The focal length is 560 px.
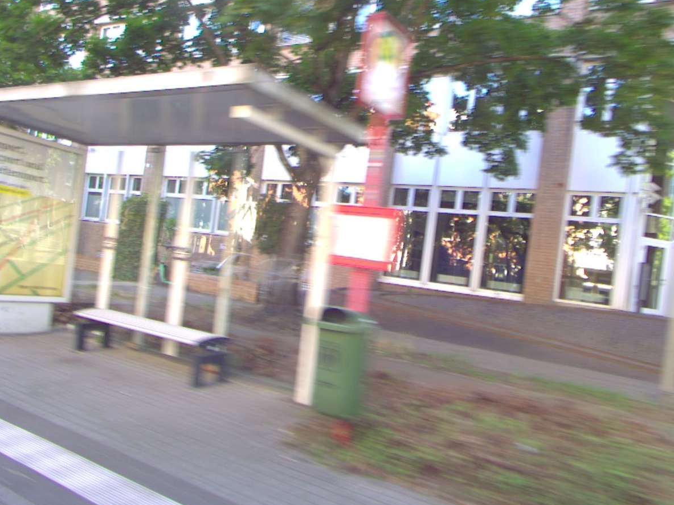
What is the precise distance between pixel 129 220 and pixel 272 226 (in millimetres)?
5537

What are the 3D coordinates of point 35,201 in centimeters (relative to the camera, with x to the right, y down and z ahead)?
(-354, -57, 666)

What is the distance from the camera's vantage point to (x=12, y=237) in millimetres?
6470

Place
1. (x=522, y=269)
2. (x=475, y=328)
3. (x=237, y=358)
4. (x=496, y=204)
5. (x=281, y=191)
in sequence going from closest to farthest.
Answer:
(x=237, y=358)
(x=475, y=328)
(x=522, y=269)
(x=496, y=204)
(x=281, y=191)

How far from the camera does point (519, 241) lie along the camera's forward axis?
30.5m

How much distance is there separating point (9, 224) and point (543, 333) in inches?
431

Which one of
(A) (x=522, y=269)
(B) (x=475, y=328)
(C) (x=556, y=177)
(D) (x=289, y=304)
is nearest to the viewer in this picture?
(D) (x=289, y=304)

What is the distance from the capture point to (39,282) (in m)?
6.76

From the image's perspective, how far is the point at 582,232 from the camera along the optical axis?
20324 mm

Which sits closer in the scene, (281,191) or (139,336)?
(139,336)

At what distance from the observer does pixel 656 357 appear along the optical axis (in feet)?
37.5

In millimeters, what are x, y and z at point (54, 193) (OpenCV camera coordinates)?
(-3408, -675, 6833)

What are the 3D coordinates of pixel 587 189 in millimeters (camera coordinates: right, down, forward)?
(6842, -1661, 15422)

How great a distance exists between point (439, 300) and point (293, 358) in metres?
9.24

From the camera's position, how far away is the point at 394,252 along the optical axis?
3896 millimetres

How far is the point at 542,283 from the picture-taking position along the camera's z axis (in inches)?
605

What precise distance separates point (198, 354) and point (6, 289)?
2.28 meters

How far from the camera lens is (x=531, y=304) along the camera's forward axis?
14.0m

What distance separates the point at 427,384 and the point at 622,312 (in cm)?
1153

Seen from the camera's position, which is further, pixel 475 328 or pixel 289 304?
pixel 475 328

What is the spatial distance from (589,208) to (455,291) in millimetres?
5266

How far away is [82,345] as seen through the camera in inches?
241

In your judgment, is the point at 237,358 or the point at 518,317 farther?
the point at 518,317
